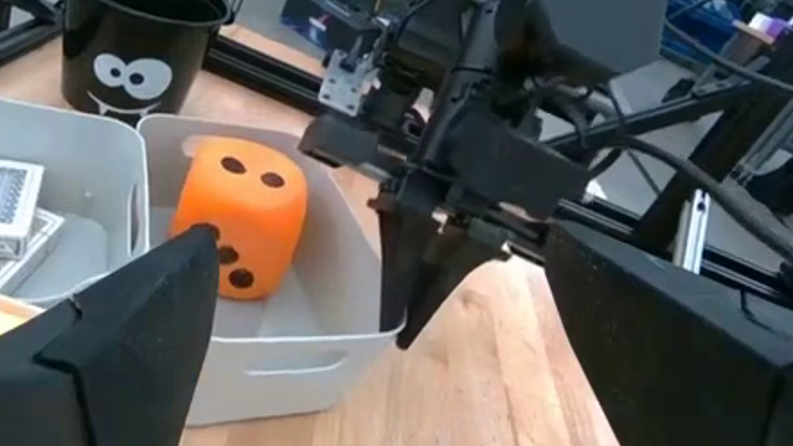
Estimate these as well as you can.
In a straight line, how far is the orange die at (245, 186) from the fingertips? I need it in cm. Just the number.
27.1

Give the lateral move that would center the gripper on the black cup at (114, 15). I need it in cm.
left 17.9

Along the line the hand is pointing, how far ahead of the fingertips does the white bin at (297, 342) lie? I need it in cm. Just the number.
14.0

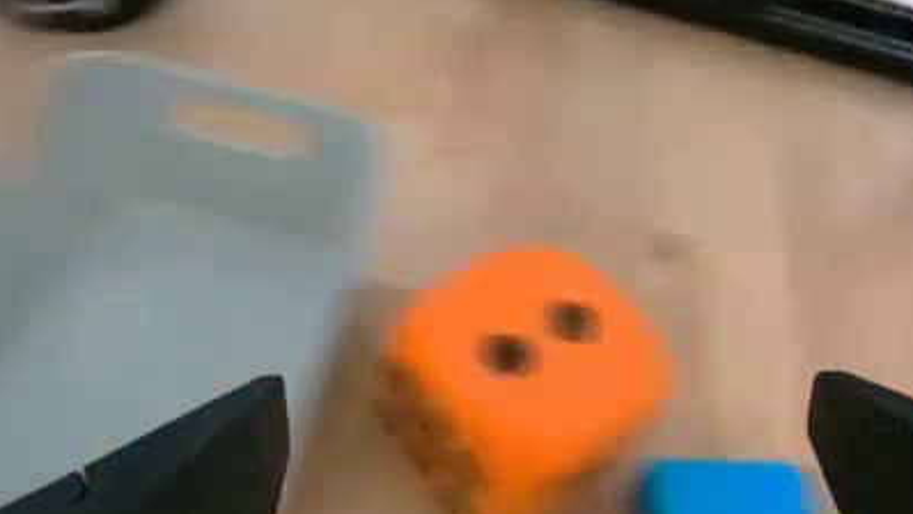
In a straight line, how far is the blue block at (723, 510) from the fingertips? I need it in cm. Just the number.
20.2

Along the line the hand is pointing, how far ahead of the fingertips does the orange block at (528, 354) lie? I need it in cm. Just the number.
13.0

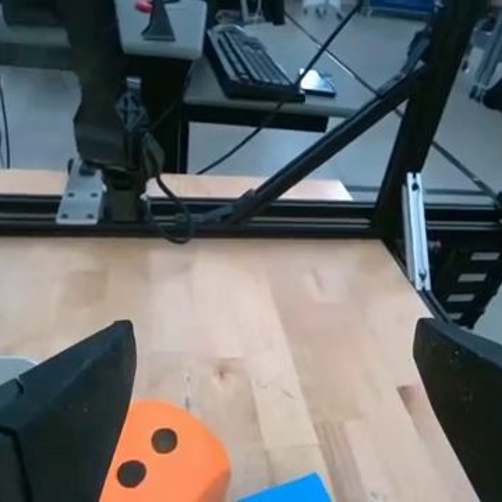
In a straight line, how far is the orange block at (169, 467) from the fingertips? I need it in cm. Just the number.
19.8

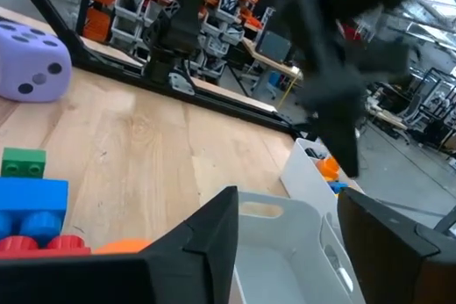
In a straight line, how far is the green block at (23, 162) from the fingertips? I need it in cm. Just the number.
28.0

